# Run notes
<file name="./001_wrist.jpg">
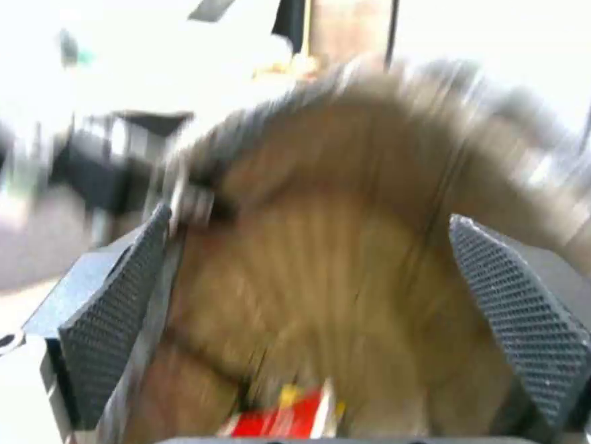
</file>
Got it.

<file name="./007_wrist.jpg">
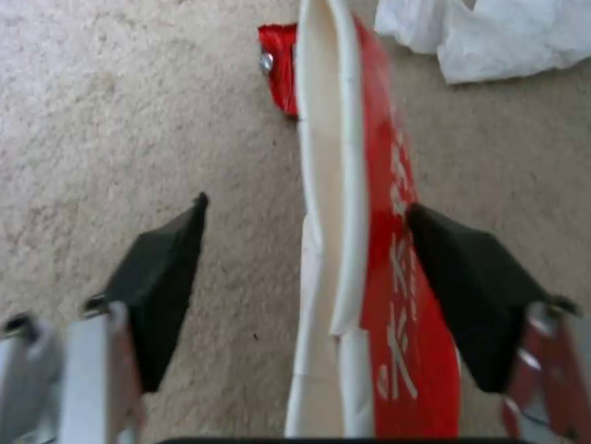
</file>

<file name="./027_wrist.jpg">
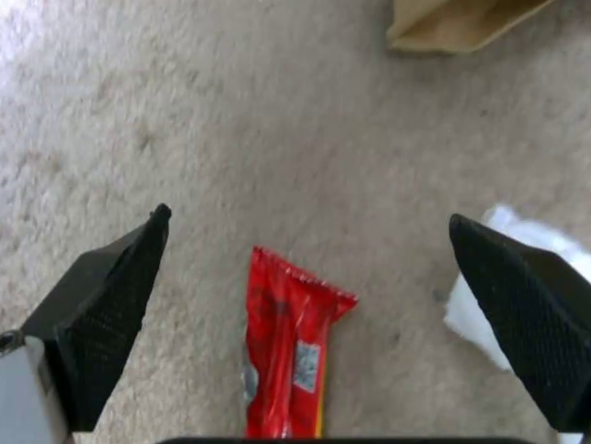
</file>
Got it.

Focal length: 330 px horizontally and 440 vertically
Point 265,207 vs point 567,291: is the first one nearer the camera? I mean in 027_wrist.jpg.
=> no
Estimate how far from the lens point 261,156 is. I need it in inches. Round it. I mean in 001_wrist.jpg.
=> around 9 inches
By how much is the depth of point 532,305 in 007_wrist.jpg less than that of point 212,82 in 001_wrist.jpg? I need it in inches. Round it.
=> 38 inches
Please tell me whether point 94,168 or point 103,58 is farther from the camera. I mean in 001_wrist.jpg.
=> point 103,58
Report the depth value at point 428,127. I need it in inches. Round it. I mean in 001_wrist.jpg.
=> around 8 inches
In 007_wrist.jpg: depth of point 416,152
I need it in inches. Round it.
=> around 8 inches
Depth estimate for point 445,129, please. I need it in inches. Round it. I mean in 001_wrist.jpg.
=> around 7 inches
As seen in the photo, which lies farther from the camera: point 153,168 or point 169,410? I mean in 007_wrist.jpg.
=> point 153,168
